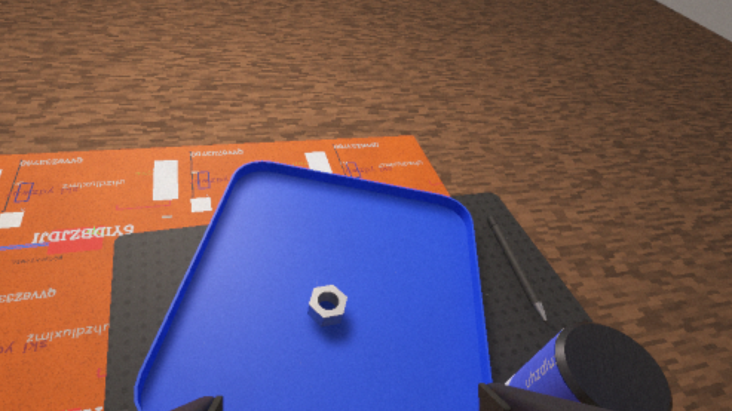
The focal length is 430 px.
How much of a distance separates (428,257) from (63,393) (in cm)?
35.6

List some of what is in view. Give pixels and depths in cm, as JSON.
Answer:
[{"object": "tray", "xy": [352, 371], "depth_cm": 36.2}, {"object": "can", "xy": [599, 371], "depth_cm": 28.6}, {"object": "pen", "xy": [517, 267], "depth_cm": 47.7}, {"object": "nut", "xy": [330, 297], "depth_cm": 40.1}]

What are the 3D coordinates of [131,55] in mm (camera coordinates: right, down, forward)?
(-1337, -853, 2347)

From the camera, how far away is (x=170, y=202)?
0.46 m

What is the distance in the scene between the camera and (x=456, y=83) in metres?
2.77

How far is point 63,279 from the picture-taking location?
37.0 centimetres

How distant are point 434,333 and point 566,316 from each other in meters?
0.15

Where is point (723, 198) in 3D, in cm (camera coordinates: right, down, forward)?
(180.7, -3.3, 236.9)

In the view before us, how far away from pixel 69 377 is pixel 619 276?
1.96m

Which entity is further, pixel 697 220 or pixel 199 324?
pixel 697 220

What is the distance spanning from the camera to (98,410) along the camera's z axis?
302mm

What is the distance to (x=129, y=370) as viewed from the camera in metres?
0.33

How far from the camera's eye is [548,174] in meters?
2.24

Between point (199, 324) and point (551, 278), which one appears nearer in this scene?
point (199, 324)

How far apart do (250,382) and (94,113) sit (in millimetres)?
2078

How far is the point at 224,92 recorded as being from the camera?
2.25 m

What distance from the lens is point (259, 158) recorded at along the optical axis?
543 mm

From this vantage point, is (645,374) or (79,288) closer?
(645,374)
